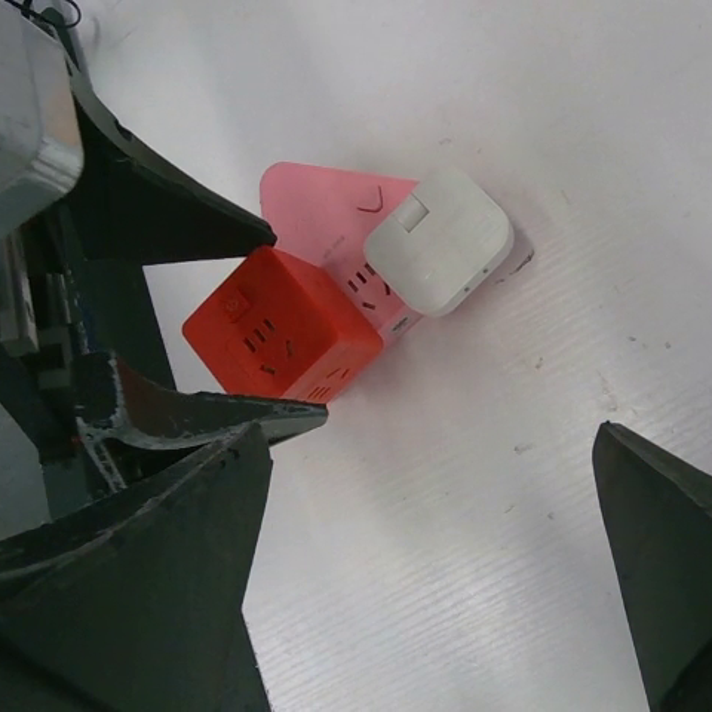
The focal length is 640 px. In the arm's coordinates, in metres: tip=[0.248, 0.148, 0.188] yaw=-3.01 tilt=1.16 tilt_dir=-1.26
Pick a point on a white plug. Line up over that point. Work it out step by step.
White plug: at (439, 244)
Spot straight below the gripper: (574, 480)
Offset right in the picture: about -0.046 m
Offset up in the picture: about 0.106 m
Picture right, in the arm's axes = (cos(yaw), sin(yaw)) = (cos(-3.01), sin(-3.01)) = (-0.991, -0.131)
Picture up, in the arm's axes = (-sin(yaw), cos(yaw)) = (0.131, -0.991)
Move = offset right * picture right + offset up * picture up = -0.046 * (-0.991, -0.131) + 0.106 * (0.131, -0.991) = (0.059, -0.099) m
Goal = tip + move = (0.248, 0.148) + (0.059, -0.099) = (0.307, 0.049) m
Length of the move = sqrt(0.059^2 + (-0.099)^2) = 0.115 m
Lined up already (within 0.02 m)? 0.115 >= 0.02, so no
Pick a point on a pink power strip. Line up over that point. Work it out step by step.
Pink power strip: at (325, 203)
Spot straight below the gripper: (574, 480)
Offset right in the picture: about -0.117 m
Offset up in the picture: about 0.147 m
Picture right, in the arm's axes = (cos(yaw), sin(yaw)) = (cos(-3.01), sin(-3.01)) = (-0.991, -0.131)
Picture up, in the arm's axes = (-sin(yaw), cos(yaw)) = (0.131, -0.991)
Move = offset right * picture right + offset up * picture up = -0.117 * (-0.991, -0.131) + 0.147 * (0.131, -0.991) = (0.135, -0.130) m
Goal = tip + move = (0.248, 0.148) + (0.135, -0.130) = (0.383, 0.018) m
Length of the move = sqrt(0.135^2 + (-0.130)^2) = 0.187 m
Lined up already (within 0.02 m)? 0.187 >= 0.02, so no
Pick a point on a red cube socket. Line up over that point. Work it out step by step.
Red cube socket: at (282, 337)
Spot straight below the gripper: (574, 480)
Offset right in the picture: about -0.105 m
Offset up in the picture: about 0.058 m
Picture right, in the arm's axes = (cos(yaw), sin(yaw)) = (cos(-3.01), sin(-3.01)) = (-0.991, -0.131)
Picture up, in the arm's axes = (-sin(yaw), cos(yaw)) = (0.131, -0.991)
Move = offset right * picture right + offset up * picture up = -0.105 * (-0.991, -0.131) + 0.058 * (0.131, -0.991) = (0.112, -0.044) m
Goal = tip + move = (0.248, 0.148) + (0.112, -0.044) = (0.360, 0.104) m
Length of the move = sqrt(0.112^2 + (-0.044)^2) = 0.120 m
Lined up already (within 0.02 m)? 0.120 >= 0.02, so no
